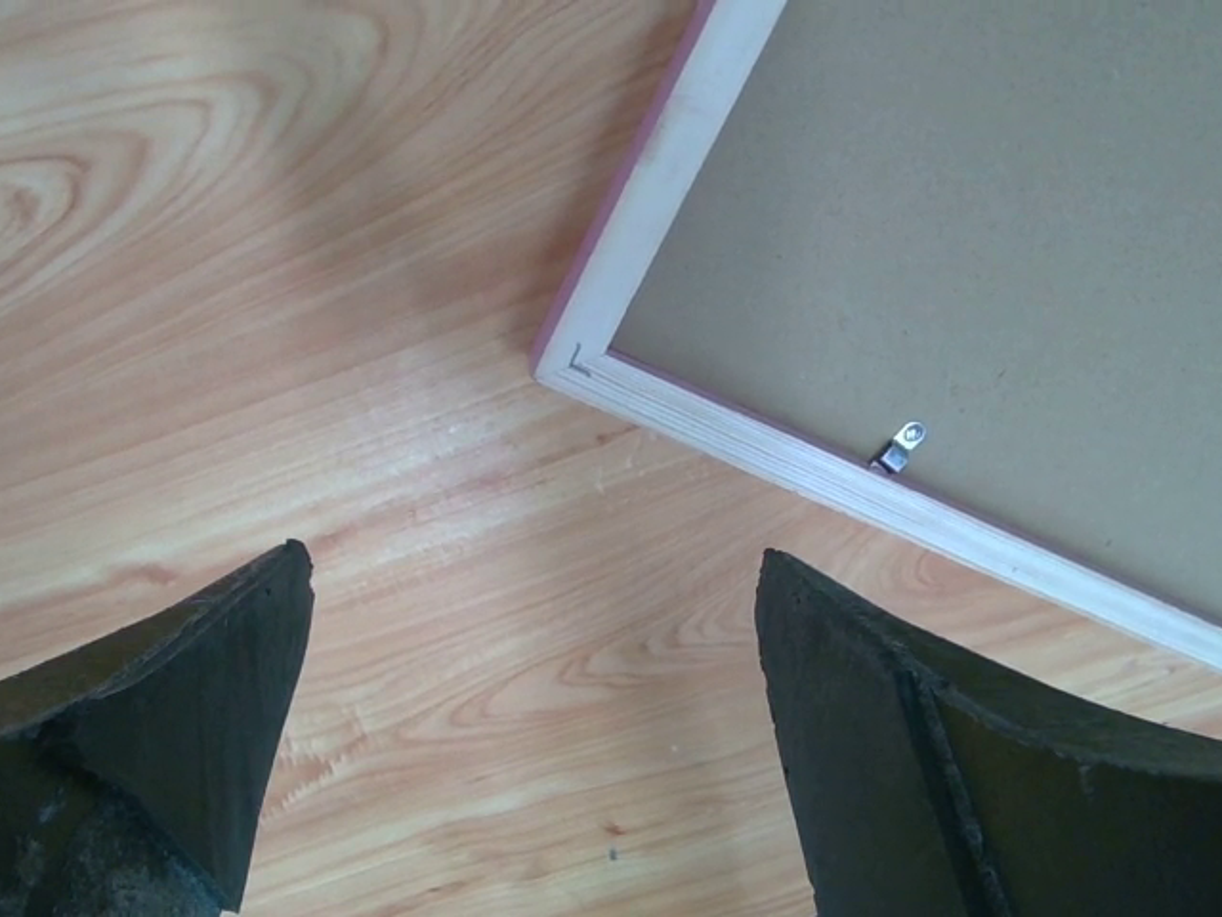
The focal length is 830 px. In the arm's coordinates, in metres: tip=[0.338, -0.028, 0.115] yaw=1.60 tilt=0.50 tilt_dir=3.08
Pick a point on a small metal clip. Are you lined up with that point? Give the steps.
Small metal clip: at (890, 457)
Spot straight below the gripper: (514, 388)
Gap right in the picture ≈ 0.120 m
Gap up in the picture ≈ -0.023 m
Picture right, in the arm's axes = (cos(yaw), sin(yaw)) = (cos(1.60), sin(1.60)) = (-0.029, 1.000)
Picture up, in the arm's axes = (-sin(yaw), cos(yaw)) = (-1.000, -0.029)
Move = gap right × picture right + gap up × picture up = 0.120 × (-0.029, 1.000) + (-0.023) × (-1.000, -0.029) = (0.020, 0.121) m
New position = tip + move = (0.338, -0.028) + (0.020, 0.121) = (0.358, 0.093) m
Distance to move = √(0.020² + 0.121²) = 0.123 m
Lined up (within 0.02 m)? 0.123 ≥ 0.02, so no
